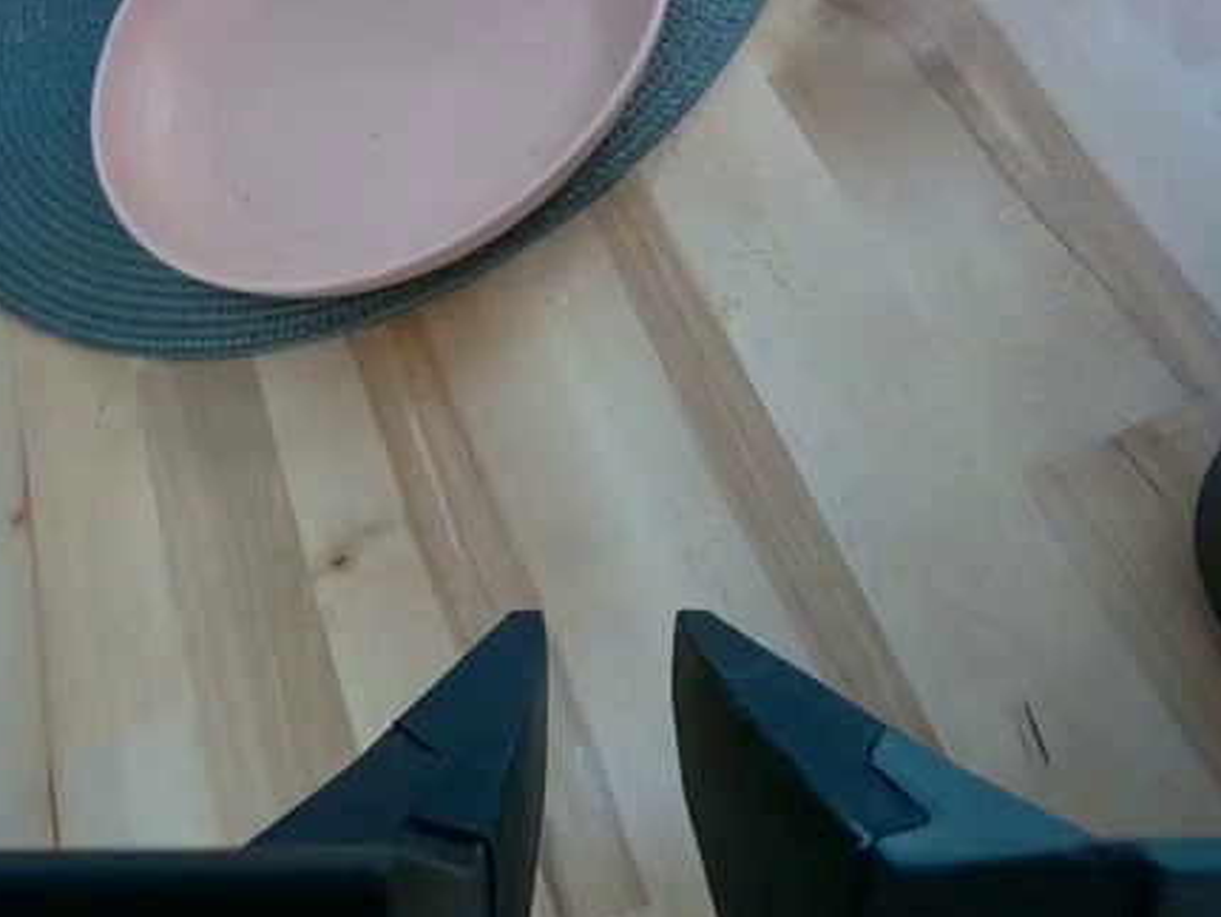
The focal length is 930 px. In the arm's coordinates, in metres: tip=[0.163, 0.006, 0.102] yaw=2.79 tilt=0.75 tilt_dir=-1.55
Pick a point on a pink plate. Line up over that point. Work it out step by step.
Pink plate: at (381, 117)
Where the gripper would land: (751, 739)
Gap right in the image ≈ -0.097 m
Gap up in the image ≈ 0.189 m
Image right, in the arm's axes = (cos(yaw), sin(yaw)) = (cos(2.79), sin(2.79)) = (-0.939, 0.344)
Image up, in the arm's axes = (-sin(yaw), cos(yaw)) = (-0.344, -0.939)
Move = gap right × image right + gap up × image up = -0.097 × (-0.939, 0.344) + 0.189 × (-0.344, -0.939) = (0.026, -0.211) m
Target = tip + move = (0.163, 0.006) + (0.026, -0.211) = (0.189, -0.205) m
Distance to move = √(0.026² + (-0.211)²) = 0.213 m
Lined up already (within 0.02 m)? 0.213 ≥ 0.02, so no
